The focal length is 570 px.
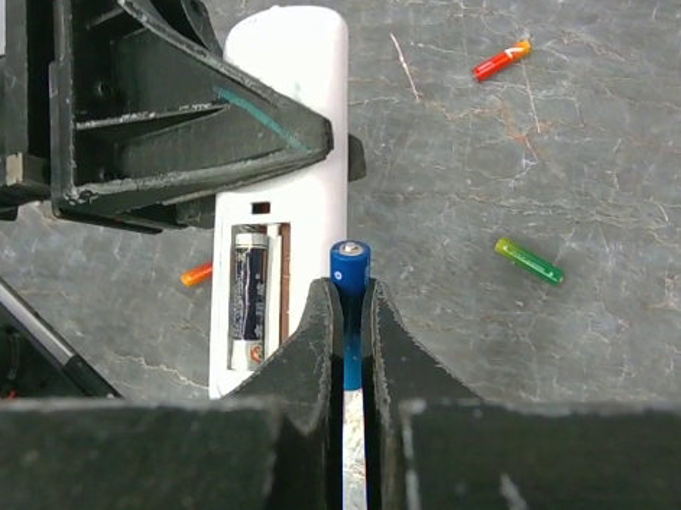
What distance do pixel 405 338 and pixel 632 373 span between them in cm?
25.7

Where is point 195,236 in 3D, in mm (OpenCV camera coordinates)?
(-108, -14, 427)

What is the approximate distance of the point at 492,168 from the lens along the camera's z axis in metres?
0.371

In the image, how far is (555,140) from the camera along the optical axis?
363 millimetres

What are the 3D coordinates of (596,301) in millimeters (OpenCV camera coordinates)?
(149, 27, 325)

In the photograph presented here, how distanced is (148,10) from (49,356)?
1.070ft

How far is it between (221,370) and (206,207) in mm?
62

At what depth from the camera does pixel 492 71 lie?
386 millimetres

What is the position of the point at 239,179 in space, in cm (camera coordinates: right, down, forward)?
(-3.1, -2.3, 17.2)

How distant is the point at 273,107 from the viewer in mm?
167

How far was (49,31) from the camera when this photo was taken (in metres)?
0.194

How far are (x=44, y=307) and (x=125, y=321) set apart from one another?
79mm

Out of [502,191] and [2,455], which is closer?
[2,455]

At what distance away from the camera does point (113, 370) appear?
41.2 centimetres

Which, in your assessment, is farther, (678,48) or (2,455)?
(678,48)

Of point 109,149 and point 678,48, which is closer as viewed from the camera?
point 109,149

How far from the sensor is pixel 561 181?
35.3cm

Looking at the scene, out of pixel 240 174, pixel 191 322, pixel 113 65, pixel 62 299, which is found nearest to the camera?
pixel 240 174

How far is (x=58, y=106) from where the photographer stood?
17.9 cm

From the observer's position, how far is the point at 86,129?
17.6 centimetres

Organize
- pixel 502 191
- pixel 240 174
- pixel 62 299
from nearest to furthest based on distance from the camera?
pixel 240 174, pixel 502 191, pixel 62 299

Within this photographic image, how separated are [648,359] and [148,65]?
29.0 cm

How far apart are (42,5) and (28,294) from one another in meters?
0.327
